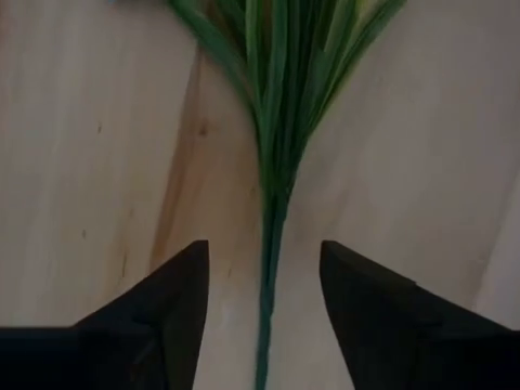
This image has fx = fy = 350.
In the gripper's forward direction, the gap from the tips to the stems at (268, 249) measures 0.029 metres.
